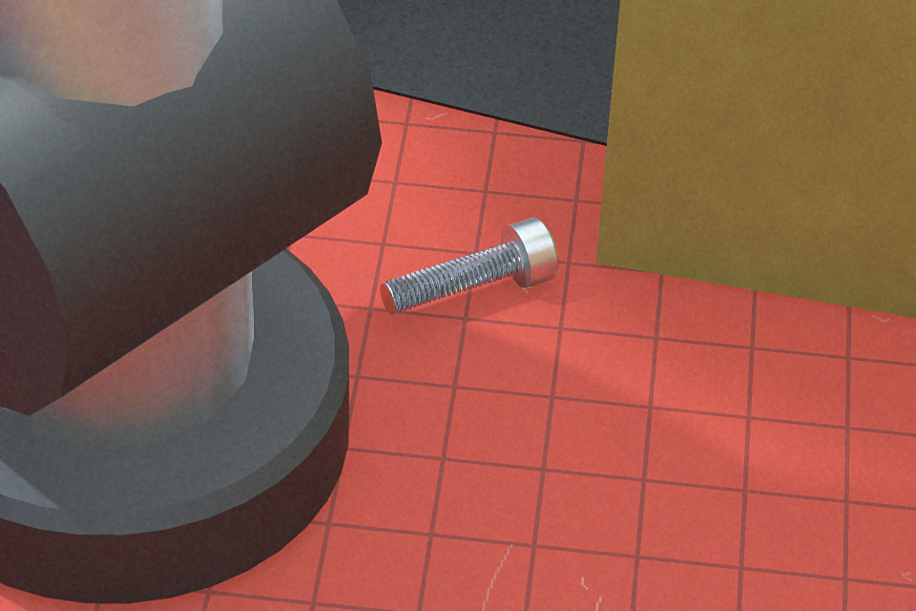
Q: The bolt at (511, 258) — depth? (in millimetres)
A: 783
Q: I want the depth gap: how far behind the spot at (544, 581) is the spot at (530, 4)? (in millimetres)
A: 172
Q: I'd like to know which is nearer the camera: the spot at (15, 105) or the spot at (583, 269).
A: spot at (15, 105)
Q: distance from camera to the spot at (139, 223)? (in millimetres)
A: 624
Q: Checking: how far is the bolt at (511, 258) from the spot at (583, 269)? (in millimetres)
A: 27
